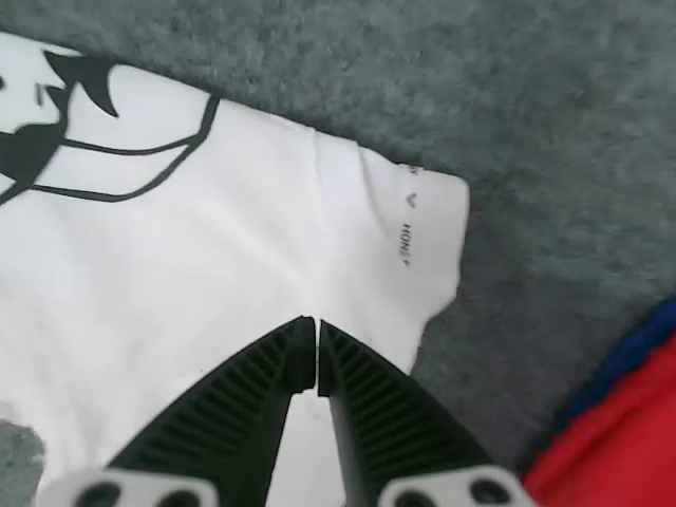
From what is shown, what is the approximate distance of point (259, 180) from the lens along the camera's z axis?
0.22 m

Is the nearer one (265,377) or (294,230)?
(265,377)

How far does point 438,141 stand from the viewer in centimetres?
23.3

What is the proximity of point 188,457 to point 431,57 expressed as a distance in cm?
21.0

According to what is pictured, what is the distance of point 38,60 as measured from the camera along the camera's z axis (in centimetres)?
20.5

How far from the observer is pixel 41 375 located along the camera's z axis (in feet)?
0.67

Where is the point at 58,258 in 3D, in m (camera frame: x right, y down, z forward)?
(-0.116, 0.004, 0.203)

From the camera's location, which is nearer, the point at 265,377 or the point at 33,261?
the point at 265,377

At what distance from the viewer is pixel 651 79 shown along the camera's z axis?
251mm

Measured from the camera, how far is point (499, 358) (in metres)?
0.24

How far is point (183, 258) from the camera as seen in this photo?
0.21 meters

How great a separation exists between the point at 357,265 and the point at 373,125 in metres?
0.07

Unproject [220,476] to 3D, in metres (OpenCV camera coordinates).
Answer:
(-0.019, 0.037, 0.078)

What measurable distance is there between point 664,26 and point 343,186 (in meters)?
0.20

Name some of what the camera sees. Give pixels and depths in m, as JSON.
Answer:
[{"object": "red shirt", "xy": [623, 445], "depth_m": 0.207}, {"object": "white shirt", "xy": [160, 265], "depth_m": 0.209}]

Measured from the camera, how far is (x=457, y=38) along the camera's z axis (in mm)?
234

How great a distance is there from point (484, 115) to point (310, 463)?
0.18 metres
